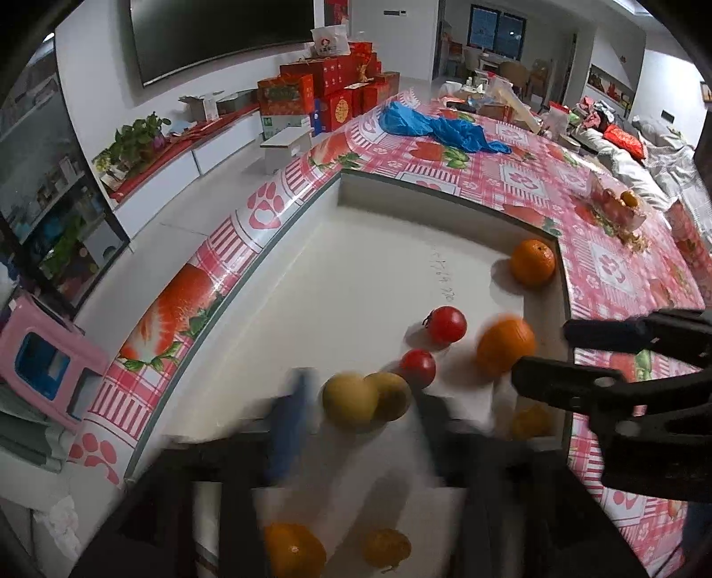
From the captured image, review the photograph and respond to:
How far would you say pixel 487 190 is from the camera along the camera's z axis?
28.8cm

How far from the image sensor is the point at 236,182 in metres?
1.275

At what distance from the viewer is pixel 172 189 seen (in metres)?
1.114

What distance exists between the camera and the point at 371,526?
10.8 centimetres

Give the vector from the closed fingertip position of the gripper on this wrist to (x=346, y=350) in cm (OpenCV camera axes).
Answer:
(-0.7, -0.6, 3.7)

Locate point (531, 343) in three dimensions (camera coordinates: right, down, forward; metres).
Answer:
(0.098, 0.022, 0.133)

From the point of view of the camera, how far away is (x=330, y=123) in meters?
1.614

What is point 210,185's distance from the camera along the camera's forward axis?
4.170ft

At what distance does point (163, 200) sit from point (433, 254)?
1469 millimetres

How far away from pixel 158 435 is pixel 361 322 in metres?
0.145

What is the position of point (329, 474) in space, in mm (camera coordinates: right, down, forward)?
(-15, 90, 125)

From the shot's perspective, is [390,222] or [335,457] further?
[390,222]

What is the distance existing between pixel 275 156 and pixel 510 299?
1.395 meters

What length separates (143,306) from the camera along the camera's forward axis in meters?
0.837

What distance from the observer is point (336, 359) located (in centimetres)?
16.4

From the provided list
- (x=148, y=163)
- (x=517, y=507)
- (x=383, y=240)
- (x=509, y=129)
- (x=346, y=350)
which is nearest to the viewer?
(x=517, y=507)

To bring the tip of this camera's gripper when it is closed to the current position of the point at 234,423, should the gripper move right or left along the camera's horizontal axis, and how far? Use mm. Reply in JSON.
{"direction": "left", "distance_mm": 72}

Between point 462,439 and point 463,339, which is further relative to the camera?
point 463,339

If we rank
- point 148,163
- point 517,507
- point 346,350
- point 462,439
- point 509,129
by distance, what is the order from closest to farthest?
point 517,507 → point 462,439 → point 346,350 → point 509,129 → point 148,163

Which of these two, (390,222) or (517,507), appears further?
(390,222)

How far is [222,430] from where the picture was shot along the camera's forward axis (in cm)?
13.5

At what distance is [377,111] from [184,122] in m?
1.580

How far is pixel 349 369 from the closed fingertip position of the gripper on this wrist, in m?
0.030

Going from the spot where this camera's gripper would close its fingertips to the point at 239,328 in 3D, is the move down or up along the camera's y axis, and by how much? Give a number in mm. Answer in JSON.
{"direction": "up", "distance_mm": 19}

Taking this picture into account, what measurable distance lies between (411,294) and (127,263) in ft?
4.500

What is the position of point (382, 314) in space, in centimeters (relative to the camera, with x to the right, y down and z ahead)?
(1.6, 0.7, 18.2)

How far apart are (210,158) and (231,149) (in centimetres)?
18.0
